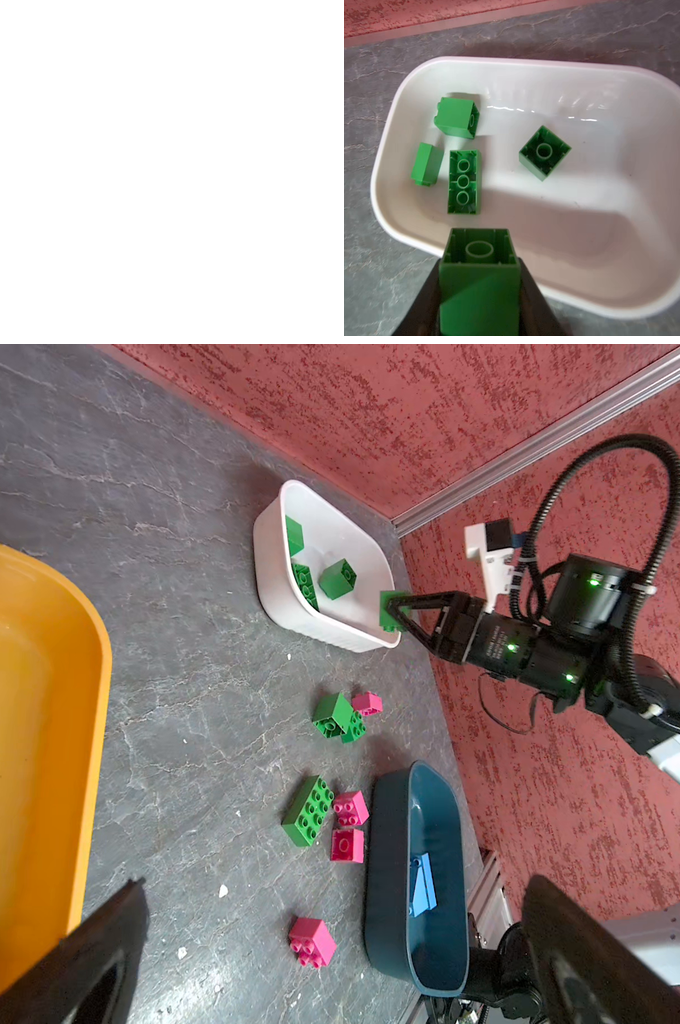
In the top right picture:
Query: Which one is more in the foreground, the small green brick at (479, 247) or the white bin at (646, 293)? Reply in plain English.
Result: Weighing the small green brick at (479, 247) against the white bin at (646, 293) for camera distance, the nearer is the small green brick.
Query: Estimate depth: the spot at pixel (599, 282). Reply in plain English.
Result: The depth of the spot at pixel (599, 282) is 16.5 centimetres.
Query: depth from camera for the spot at pixel (470, 306)
Reply in plain English.
Result: Seen from the camera, the spot at pixel (470, 306) lies at a depth of 7.5 centimetres.
Query: How far is the white bin at (646, 293) away from the small green brick at (479, 247)? Reply in plain English.
Result: As the crow flies, the white bin at (646, 293) to the small green brick at (479, 247) is 11.6 centimetres.
Query: Could you estimate how far the spot at pixel (468, 63) is from the camera? Reply in plain English.
Result: The distance from the camera to the spot at pixel (468, 63) comes out to 16.7 centimetres.
